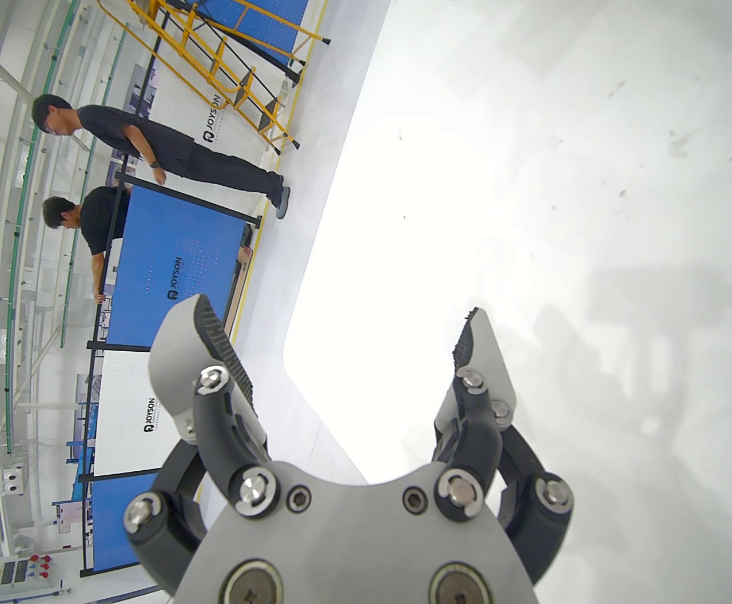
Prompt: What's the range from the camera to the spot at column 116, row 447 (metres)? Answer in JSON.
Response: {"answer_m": 2.373}

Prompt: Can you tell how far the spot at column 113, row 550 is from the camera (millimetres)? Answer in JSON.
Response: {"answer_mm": 2413}

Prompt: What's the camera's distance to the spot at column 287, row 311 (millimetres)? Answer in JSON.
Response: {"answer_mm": 1965}

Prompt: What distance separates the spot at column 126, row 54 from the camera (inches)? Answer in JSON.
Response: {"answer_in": 107.2}

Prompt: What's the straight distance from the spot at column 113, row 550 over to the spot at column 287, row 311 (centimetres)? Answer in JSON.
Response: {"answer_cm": 308.8}

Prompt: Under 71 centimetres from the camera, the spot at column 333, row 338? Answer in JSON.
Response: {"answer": true}

